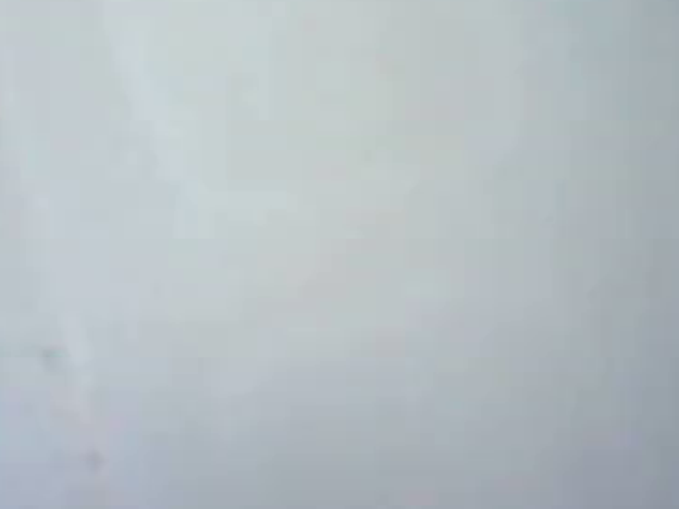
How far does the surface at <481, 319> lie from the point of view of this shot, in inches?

10.3 in

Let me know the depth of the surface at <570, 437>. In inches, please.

10.8 in

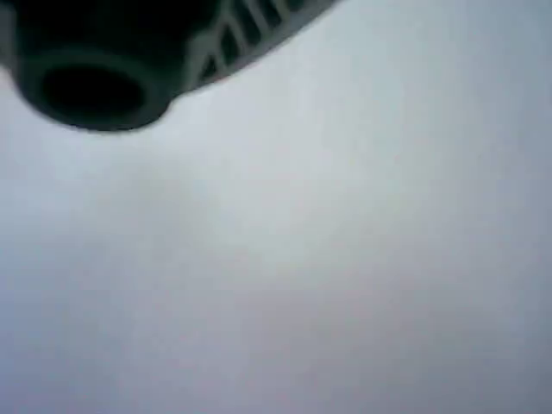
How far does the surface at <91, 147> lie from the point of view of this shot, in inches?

6.8 in

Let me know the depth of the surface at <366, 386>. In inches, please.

8.0 in

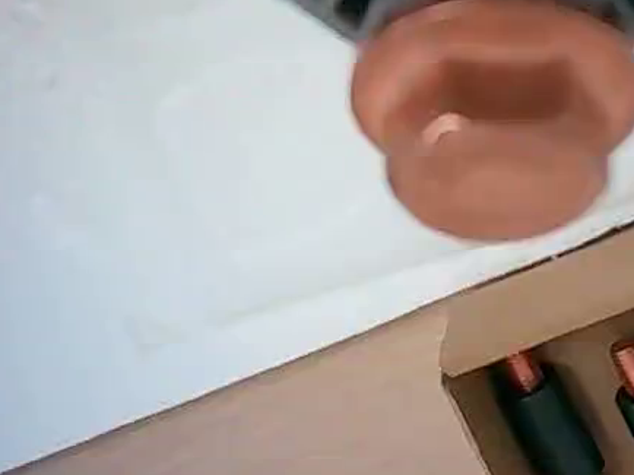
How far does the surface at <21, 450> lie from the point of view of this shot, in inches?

12.0 in

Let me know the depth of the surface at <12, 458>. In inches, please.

11.9 in

